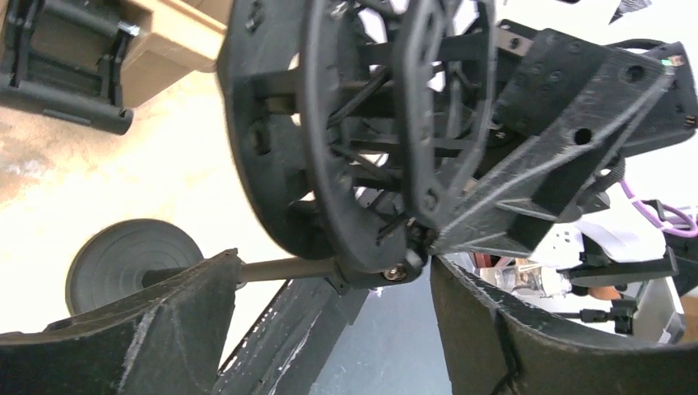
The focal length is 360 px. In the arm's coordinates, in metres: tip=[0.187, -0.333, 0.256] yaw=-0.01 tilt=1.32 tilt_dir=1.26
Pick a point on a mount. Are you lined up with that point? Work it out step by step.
Mount: at (362, 123)
Where the gripper would land if it went straight down: (335, 258)
Error right in the image ≈ -0.049 m, after correcting for the viewing angle (in raw pixels, the point is right of the landing spot)
Error up in the image ≈ 0.020 m
Image right, in the arm's axes = (cos(yaw), sin(yaw)) = (cos(-0.01), sin(-0.01)) = (1.000, -0.010)
Image up, in the arm's axes = (-sin(yaw), cos(yaw)) = (0.010, 1.000)
Move = error right × image right + error up × image up = -0.049 × (1.000, -0.010) + 0.020 × (0.010, 1.000) = (-0.049, 0.020) m
New position = tip + move = (0.187, -0.333) + (-0.049, 0.020) = (0.138, -0.313) m
Distance to move = √((-0.049)² + 0.020²) = 0.053 m
Lined up (within 0.02 m)? 0.053 ≥ 0.02, so no
